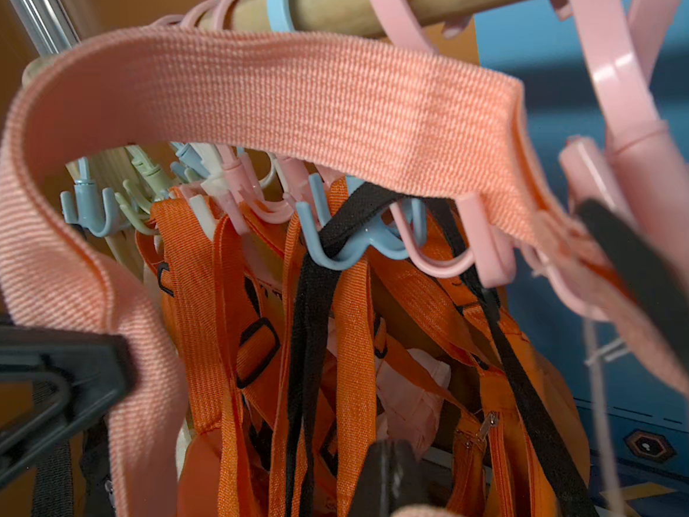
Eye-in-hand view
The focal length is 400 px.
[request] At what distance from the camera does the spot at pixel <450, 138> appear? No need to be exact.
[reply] Approximately 10 centimeters
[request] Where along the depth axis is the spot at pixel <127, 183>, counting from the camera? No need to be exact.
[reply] Approximately 35 centimeters
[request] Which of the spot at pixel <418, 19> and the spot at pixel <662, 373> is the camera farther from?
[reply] The spot at pixel <418, 19>
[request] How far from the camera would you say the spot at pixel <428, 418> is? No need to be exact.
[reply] Approximately 41 centimeters
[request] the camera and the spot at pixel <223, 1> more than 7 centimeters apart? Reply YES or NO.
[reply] YES
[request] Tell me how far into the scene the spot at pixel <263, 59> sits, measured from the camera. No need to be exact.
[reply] Approximately 10 centimeters
